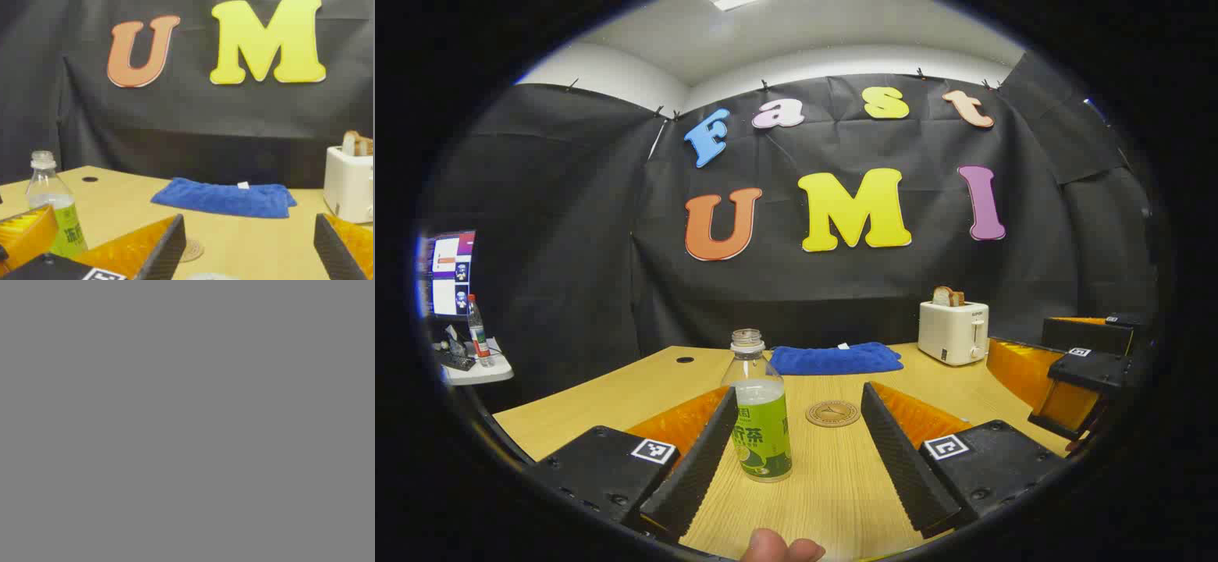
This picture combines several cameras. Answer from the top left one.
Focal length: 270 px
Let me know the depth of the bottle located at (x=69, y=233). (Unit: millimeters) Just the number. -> 274
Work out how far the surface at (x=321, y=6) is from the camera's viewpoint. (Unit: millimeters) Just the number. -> 638
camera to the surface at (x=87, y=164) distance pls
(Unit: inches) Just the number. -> 45.0
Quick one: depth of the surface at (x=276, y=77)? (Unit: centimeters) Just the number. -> 73.3
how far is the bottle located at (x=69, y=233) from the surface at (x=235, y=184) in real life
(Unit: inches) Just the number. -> 25.3
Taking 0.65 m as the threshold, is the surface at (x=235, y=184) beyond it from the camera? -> yes
